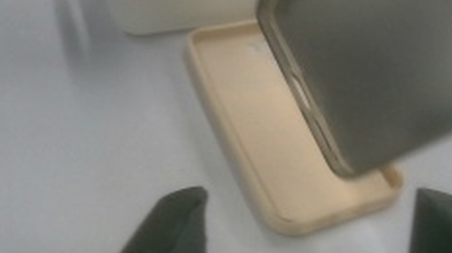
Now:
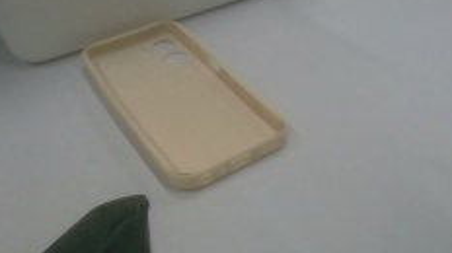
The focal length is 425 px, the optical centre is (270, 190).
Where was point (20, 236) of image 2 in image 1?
[98, 249]
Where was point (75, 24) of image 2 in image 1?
[186, 3]
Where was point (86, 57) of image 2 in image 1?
[191, 42]
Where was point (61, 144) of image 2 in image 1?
[152, 144]
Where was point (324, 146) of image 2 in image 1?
hidden
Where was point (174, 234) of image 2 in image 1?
out of view
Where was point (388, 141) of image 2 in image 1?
out of view
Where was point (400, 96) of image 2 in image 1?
out of view
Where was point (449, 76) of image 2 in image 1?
out of view
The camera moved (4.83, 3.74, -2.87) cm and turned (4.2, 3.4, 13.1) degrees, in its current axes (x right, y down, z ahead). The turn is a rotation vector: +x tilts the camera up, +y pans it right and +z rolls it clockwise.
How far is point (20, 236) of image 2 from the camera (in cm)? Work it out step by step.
Match in image 1: (98, 249)
Lens distortion: small
Without the rotation = (98, 249) rotated by (-4.2, -3.4, -13.1) degrees = (87, 325)
Disparity in y = 325 - 236 = 89 px
Pixels from centre = 325 - 190 = 135 px
Depth = (focal length × move down - pixels from centre × move ahead) / disparity = (425 × 3.74 - 135 × (-2.87)) / 89 = (1589.5 - (-387.45)) / 89 = 1976.95 / 89 = 22.2 cm
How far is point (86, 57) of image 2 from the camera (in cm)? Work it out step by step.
Match in image 1: (191, 42)
Lens distortion: small
Without the rotation = (191, 42) rotated by (-4.2, -3.4, -13.1) degrees = (139, 98)
Disparity in x = 139 - 86 = 53 px
Pixels from centre = 139 - 270 = -131 px
Depth = (focal length × move right - pixels from centre × move ahead) / disparity = (425 × 4.83 - (-131) × (-2.87)) / 53 = (2052.75 - 375.97) / 53 = 1676.78 / 53 = 31.6 cm
